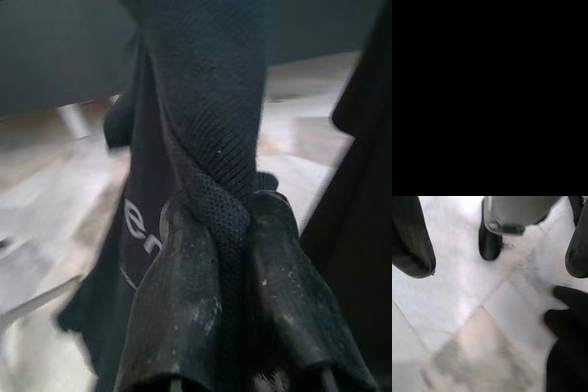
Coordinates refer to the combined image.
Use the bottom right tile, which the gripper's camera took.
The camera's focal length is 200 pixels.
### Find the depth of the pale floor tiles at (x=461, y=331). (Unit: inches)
25.0 inches.

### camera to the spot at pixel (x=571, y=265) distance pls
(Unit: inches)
3.8 inches.

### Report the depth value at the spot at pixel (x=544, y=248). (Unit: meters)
0.603 meters.

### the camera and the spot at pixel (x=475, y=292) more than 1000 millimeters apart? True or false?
False.

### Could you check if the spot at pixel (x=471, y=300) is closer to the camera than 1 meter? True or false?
True.

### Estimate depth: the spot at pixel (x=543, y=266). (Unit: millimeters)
610 millimeters.

